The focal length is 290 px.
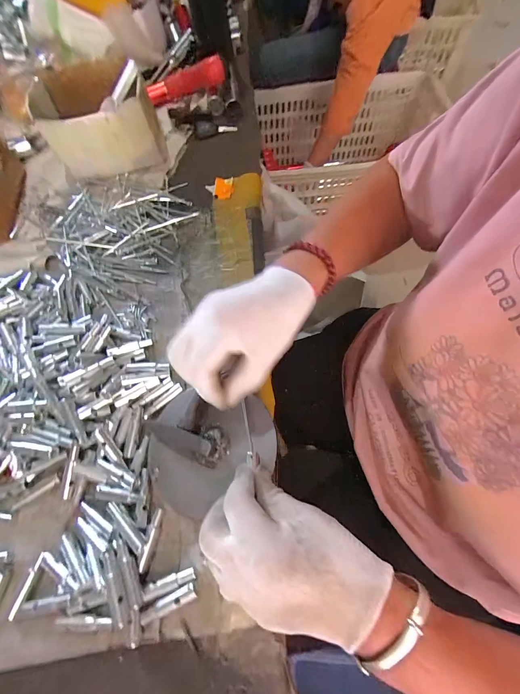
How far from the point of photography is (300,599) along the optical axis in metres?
0.187

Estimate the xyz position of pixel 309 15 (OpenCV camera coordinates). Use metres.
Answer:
(0.171, -1.138, 1.008)

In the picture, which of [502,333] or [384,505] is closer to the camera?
[502,333]

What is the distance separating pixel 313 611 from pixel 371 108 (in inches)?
55.24

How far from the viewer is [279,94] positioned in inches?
40.49

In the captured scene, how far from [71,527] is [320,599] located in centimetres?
23.0

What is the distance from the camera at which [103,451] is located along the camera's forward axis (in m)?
0.296

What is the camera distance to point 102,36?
0.520 m

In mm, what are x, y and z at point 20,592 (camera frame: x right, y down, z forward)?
(-212, 217, 260)

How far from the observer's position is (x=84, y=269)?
39.4 cm

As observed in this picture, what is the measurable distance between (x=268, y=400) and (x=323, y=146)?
1268 mm

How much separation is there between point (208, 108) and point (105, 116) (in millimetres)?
196

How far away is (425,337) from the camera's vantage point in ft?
0.809

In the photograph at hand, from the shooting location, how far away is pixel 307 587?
0.188 m

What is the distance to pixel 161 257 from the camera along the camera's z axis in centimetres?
39.8

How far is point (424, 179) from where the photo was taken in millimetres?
268

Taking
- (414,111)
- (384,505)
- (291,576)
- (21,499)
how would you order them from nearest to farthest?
(291,576)
(21,499)
(384,505)
(414,111)

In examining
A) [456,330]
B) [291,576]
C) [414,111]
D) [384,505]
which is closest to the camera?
[291,576]

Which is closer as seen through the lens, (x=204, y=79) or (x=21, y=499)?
(x=21, y=499)

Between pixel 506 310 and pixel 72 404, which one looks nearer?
pixel 506 310

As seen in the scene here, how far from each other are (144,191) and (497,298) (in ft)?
1.548

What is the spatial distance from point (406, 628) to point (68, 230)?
1.817 feet

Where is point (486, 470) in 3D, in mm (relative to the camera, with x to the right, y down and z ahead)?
(159, 87, 206)
